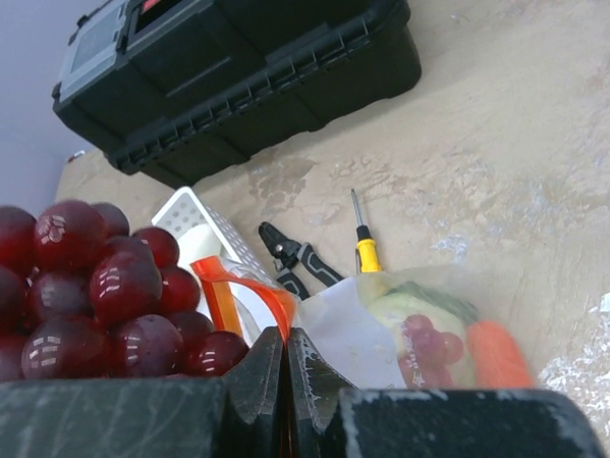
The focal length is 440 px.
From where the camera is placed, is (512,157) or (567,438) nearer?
(567,438)

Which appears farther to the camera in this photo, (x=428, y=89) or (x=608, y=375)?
(x=428, y=89)

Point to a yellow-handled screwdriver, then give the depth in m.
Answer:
(365, 248), 0.432 m

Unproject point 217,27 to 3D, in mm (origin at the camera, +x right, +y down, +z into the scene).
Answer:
(-83, -191, 415)

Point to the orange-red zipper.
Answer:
(274, 302)

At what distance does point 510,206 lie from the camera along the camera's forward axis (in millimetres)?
390

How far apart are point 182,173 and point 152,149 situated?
0.265 ft

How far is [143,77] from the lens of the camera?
18.26 inches

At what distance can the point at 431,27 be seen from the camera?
20.52 inches

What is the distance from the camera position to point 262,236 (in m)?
0.525

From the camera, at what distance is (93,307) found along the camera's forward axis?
0.409 feet

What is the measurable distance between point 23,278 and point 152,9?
439 millimetres

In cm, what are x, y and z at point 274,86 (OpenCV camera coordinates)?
(-3.2, -14.8, 45.7)

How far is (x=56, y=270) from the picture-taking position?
5.02 inches

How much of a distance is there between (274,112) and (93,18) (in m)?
0.279

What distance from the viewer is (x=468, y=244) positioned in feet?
1.304

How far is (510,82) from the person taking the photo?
43.8cm

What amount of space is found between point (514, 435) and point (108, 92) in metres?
0.535

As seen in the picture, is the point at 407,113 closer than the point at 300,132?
Yes

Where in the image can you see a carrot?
[493, 351]
